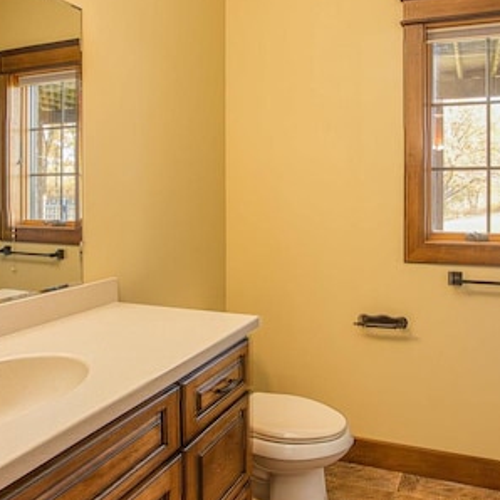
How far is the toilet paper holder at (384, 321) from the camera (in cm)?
249.6
